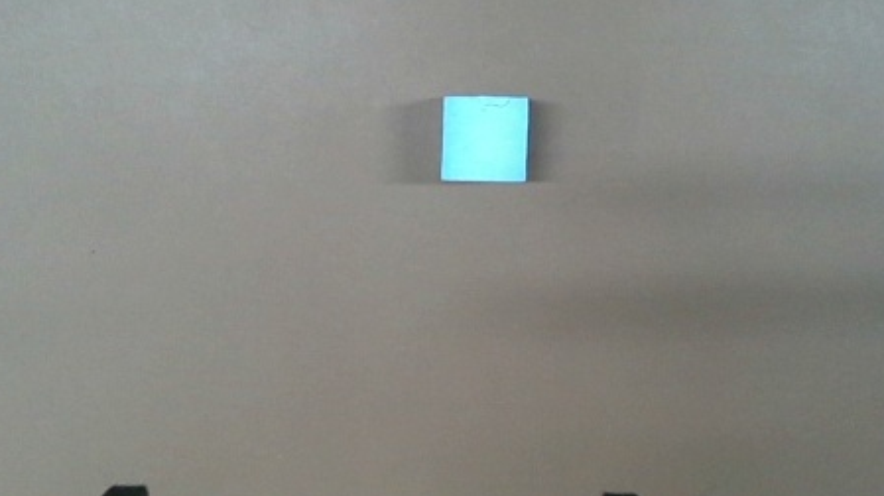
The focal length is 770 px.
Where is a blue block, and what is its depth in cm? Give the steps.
Pixel: (485, 126)
Endpoints: (443, 139), (528, 139)
Apparent size = 528 - 443 = 85 px
Actual size ≈ 6.0 cm
Distance = focal length · actual size / apparent size = 770 · 6.0 / 85 = 54.4 cm
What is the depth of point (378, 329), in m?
0.63
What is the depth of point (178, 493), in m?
0.66
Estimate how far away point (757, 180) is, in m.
0.59
